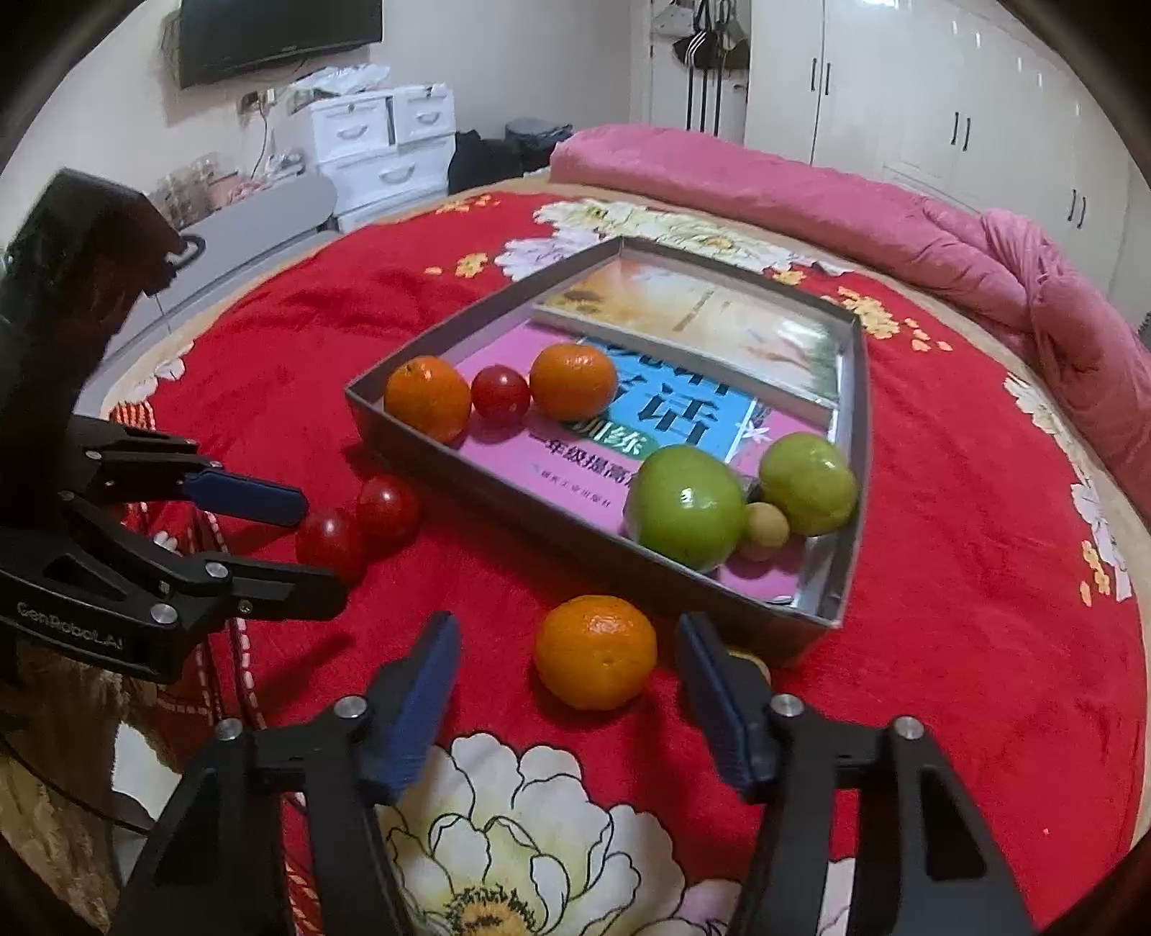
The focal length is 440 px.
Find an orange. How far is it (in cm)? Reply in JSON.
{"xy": [593, 645], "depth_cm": 12.6}
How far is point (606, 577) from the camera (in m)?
0.155
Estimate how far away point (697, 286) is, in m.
0.319
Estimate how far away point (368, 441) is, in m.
0.200
